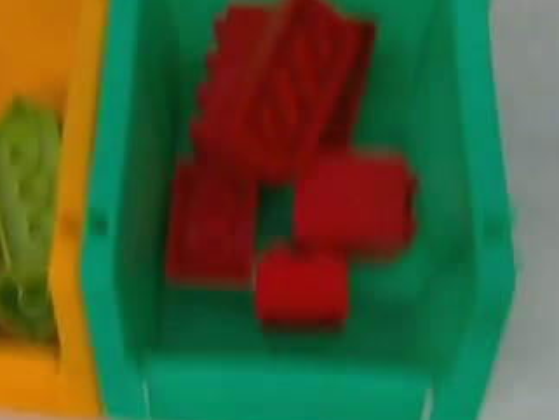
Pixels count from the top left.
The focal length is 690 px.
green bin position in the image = (488, 159)
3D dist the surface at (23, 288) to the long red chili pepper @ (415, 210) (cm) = Long red chili pepper not visible
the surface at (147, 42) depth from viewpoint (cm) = 24.2
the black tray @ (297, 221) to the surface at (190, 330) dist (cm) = Not in this picture
